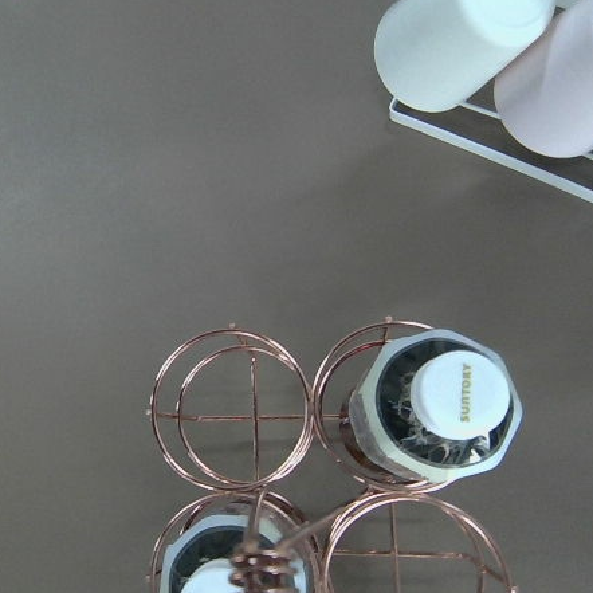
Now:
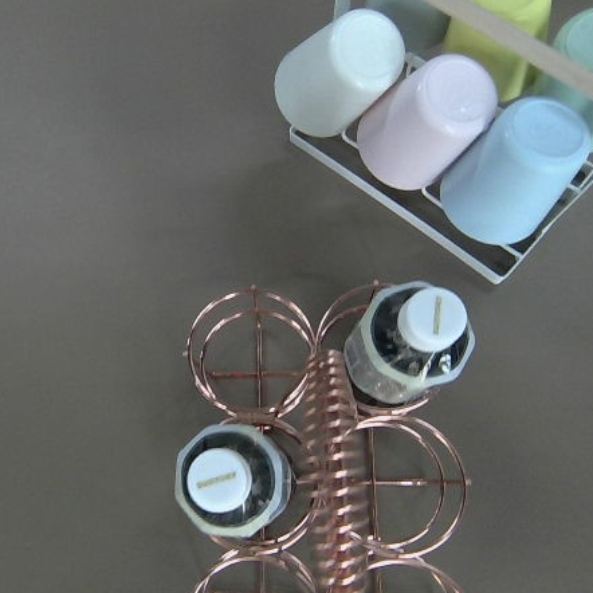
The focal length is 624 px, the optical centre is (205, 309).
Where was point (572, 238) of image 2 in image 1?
out of view
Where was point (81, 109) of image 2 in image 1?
[142, 44]
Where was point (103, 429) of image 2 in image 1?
[259, 387]
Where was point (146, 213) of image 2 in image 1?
[245, 141]
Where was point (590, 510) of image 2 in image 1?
out of view
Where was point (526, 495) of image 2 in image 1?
out of view
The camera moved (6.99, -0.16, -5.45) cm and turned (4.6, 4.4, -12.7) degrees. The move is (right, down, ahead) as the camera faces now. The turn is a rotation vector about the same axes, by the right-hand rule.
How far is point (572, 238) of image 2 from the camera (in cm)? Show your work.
Match in image 1: out of view, so can't triangulate
Depth by eye ≈ 51.6 cm
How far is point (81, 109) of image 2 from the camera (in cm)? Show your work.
Match in image 1: (142, 44)
Lens distortion: small
Without the rotation = (142, 44) rotated by (-4.6, -4.4, 12.7) degrees = (149, 87)
Parallax in x = 149 − 81 = 68 px
Pixels from centre = 149 − 205 = -56 px
Depth = (focal length × move right − pixels from centre × move ahead) / parallax = (624 × 6.99 − (-56) × (-5.45)) / 68 = (4361.76 − 305.2) / 68 = 4056.56 / 68 = 59.7 cm
